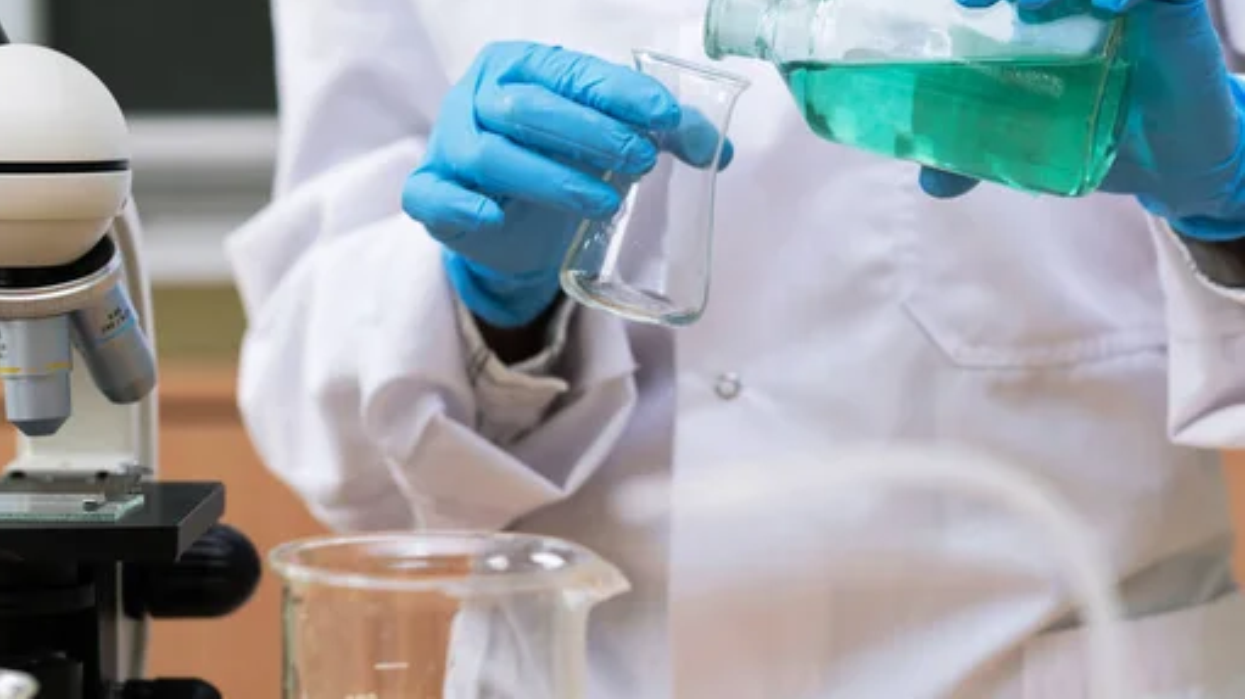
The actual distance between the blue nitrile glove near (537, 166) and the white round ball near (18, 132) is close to 0.228 m.
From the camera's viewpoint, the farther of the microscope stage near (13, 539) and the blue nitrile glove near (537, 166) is the blue nitrile glove.
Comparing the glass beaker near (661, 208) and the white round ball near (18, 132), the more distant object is the glass beaker.
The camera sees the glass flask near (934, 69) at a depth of 0.926 m.
